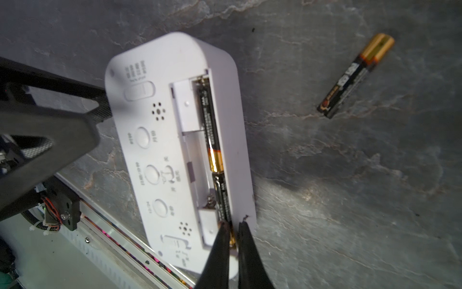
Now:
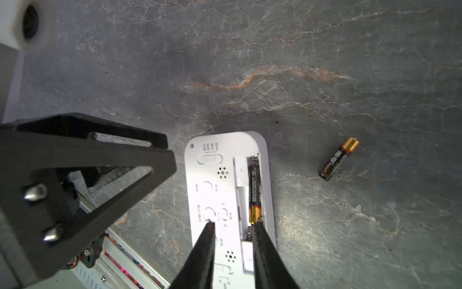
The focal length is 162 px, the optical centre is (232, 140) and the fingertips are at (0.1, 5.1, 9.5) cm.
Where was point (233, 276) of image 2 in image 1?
[191, 251]
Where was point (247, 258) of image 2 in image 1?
[208, 230]
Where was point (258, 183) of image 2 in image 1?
[212, 117]
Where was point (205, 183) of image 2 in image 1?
[139, 131]
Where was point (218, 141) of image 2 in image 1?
[144, 58]
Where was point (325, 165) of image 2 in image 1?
[328, 93]
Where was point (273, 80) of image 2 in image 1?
out of view
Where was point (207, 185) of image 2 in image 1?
[142, 134]
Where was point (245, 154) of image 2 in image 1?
[188, 74]
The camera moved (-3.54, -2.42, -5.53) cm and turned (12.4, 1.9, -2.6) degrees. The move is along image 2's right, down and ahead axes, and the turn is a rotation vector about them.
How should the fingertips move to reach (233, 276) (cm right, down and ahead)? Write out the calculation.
In image 1: (191, 251)
Lens distortion: small
Corrected for the turn = (191, 251) rotated by (-12.4, -1.9, 2.6) degrees = (169, 312)
Disparity in x = 169 − 233 = -64 px
Pixels from centre = 169 − 232 = -63 px
Depth = (focal length × move right − pixels from centre × move ahead) ÷ disparity = (162 × (-3.54) − (-63) × (-5.53)) ÷ (-64) = (-573.48 − 348.39) ÷ (-64) = -921.87 ÷ (-64) = 14.4 cm
Right of the camera ≈ 0.1 cm
Down from the camera ≈ 11.3 cm
Offset = (right, down, depth) − fingertips = (0.1, 11.3, 14.4) − (0.1, 5.1, 9.5) = (0.0, 6.2, 4.9) cm
Between the fingers? no
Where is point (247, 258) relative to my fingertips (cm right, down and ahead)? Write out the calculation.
In image 1: (208, 230)
Lens distortion: small
Corrected for the turn = (208, 230) rotated by (-12.4, -1.9, 2.6) degrees = (192, 282)
Disparity in x = 192 − 247 = -55 px
Pixels from centre = 192 − 232 = -40 px
Depth = (focal length × move right − pixels from centre × move ahead) ÷ disparity = (162 × (-3.54) − (-40) × (-5.53)) ÷ (-55) = (-573.48 − 221.2) ÷ (-55) = -794.68 ÷ (-55) = 14.4 cm
Right of the camera ≈ 1.4 cm
Down from the camera ≈ 9.8 cm
Offset = (right, down, depth) − fingertips = (1.4, 9.8, 14.4) − (0.1, 5.1, 9.5) = (1.3, 4.7, 4.9) cm
Between the fingers? no
